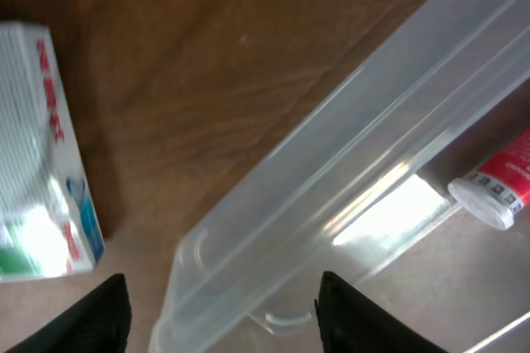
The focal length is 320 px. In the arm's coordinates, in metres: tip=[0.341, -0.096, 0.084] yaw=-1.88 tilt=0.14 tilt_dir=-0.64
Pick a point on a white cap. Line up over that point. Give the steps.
White cap: at (473, 196)
Spot straight below the gripper: (218, 183)
Gap right in the picture ≈ 0.134 m
Gap up in the picture ≈ 0.000 m
Picture right, in the arm's axes = (cos(yaw), sin(yaw)) = (cos(-1.88), sin(-1.88)) = (-0.304, -0.953)
Picture up, in the arm's axes = (-sin(yaw), cos(yaw)) = (0.953, -0.304)
Move = gap right · picture right + gap up · picture up = 0.134 · (-0.304, -0.953) + 0.000 · (0.953, -0.304) = (-0.041, -0.128) m
Target = tip + move = (0.341, -0.096) + (-0.041, -0.128) = (0.300, -0.224) m
Distance to move = √((-0.041)² + (-0.128)²) = 0.134 m
Lined up before the move (within 0.02 m)? 0.134 ≥ 0.02, so no
